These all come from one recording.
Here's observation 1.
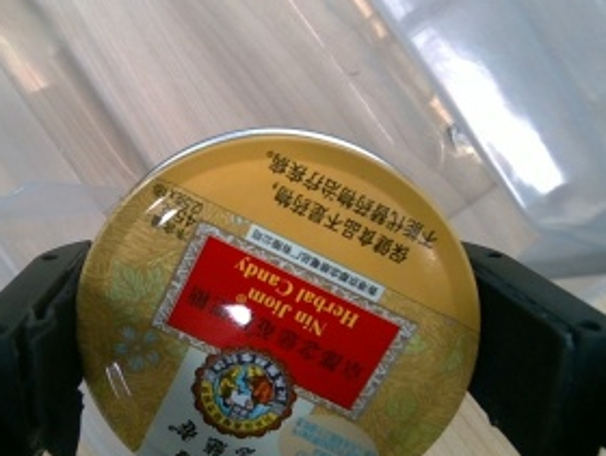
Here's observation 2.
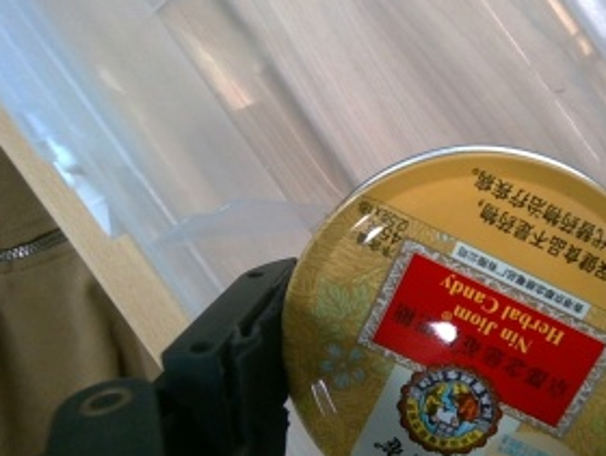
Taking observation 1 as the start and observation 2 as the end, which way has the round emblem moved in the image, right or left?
right
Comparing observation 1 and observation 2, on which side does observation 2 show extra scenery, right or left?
left
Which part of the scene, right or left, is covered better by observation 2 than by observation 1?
left
